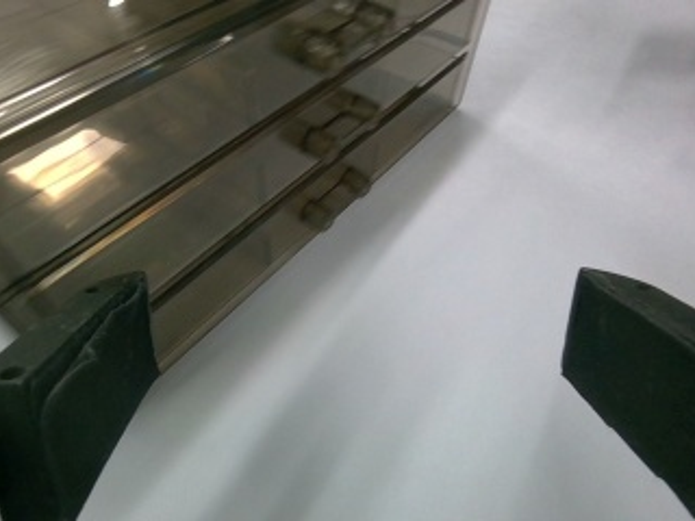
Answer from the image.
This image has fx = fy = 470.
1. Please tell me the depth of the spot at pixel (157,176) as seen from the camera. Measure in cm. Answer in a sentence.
The depth is 12 cm.
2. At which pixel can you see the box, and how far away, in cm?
(181,163), 12 cm
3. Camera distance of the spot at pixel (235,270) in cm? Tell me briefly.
Approximately 17 cm.
